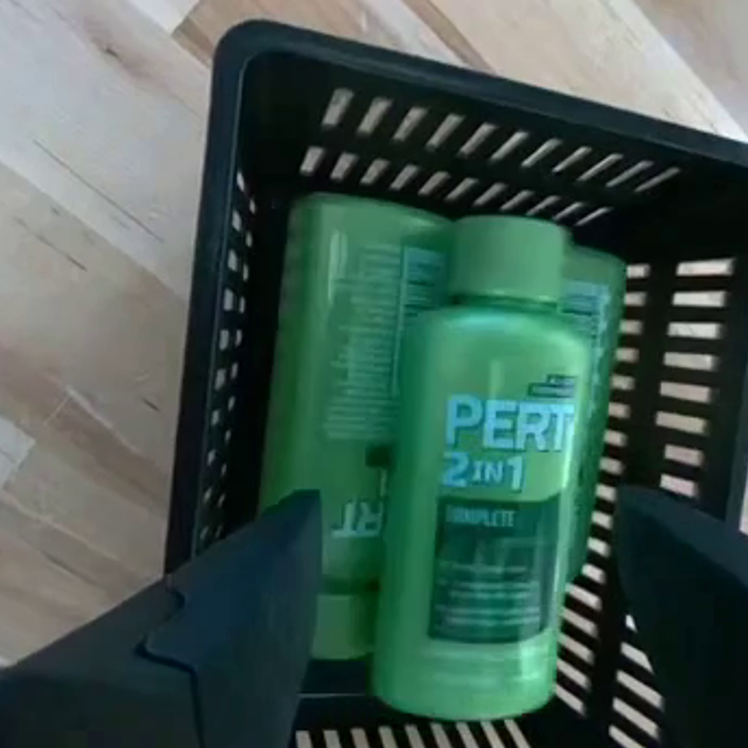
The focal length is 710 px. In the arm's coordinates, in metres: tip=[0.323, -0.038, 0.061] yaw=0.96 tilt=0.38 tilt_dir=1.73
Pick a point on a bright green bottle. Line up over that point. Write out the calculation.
Bright green bottle: pixel (494, 355)
Going straight down, the gripper lands at: (431, 476)
Gap right in the image: about 0.012 m
Gap up in the image: about 0.023 m
Image right, in the arm's axes = (cos(yaw), sin(yaw)) = (cos(0.96), sin(0.96)) = (0.574, 0.819)
Image up, in the arm's axes = (-sin(yaw), cos(yaw)) = (-0.819, 0.574)
Move = gap right * image right + gap up * image up = 0.012 * (0.574, 0.819) + 0.023 * (-0.819, 0.574) = (-0.012, 0.023) m
Goal = tip + move = (0.323, -0.038) + (-0.012, 0.023) = (0.311, -0.015) m
Distance to move = sqrt((-0.012)^2 + 0.023^2) = 0.026 m
Lined up already (within 0.02 m)? 0.026 >= 0.02, so no
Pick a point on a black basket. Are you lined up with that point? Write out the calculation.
Black basket: pixel (344, 118)
Going straight down, the gripper lands at: (431, 476)
Gap right in the image: about -0.016 m
Gap up in the image: about 0.066 m
Image right, in the arm's axes = (cos(yaw), sin(yaw)) = (cos(0.96), sin(0.96)) = (0.574, 0.819)
Image up, in the arm's axes = (-sin(yaw), cos(yaw)) = (-0.819, 0.574)
Move = gap right * image right + gap up * image up = -0.016 * (0.574, 0.819) + 0.066 * (-0.819, 0.574) = (-0.063, 0.025) m
Goal = tip + move = (0.323, -0.038) + (-0.063, 0.025) = (0.260, -0.013) m
Distance to move = sqrt((-0.063)^2 + 0.025^2) = 0.068 m
Lined up (within 0.02 m)? 0.068 >= 0.02, so no
